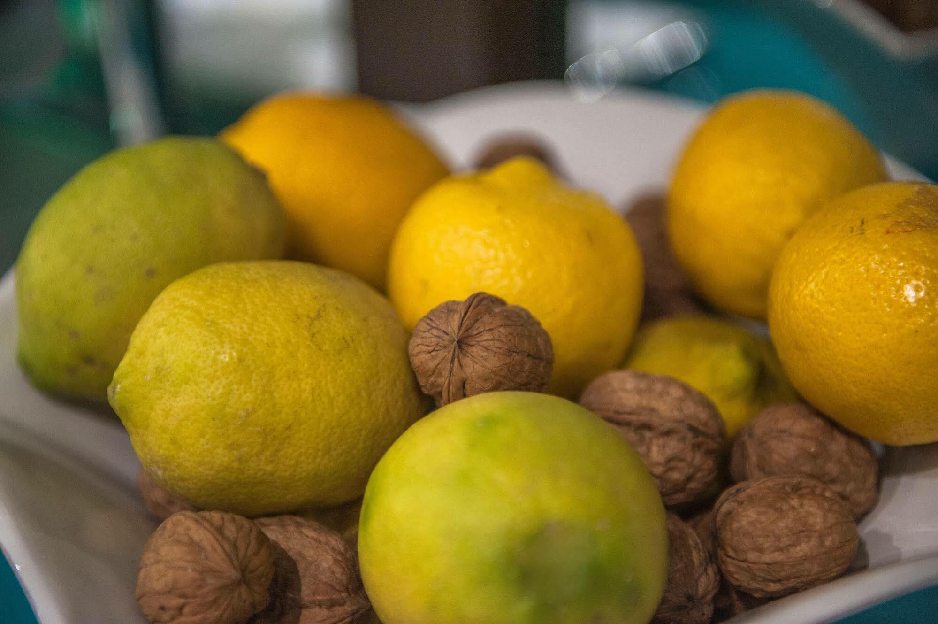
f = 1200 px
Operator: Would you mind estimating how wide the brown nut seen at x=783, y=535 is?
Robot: approximately 0.031 m
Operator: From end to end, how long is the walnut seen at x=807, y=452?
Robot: approximately 0.040 m
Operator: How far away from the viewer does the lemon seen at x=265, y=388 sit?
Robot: approximately 0.308 m
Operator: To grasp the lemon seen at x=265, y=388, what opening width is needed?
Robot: approximately 0.065 m
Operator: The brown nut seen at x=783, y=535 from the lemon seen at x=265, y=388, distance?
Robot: approximately 0.139 m
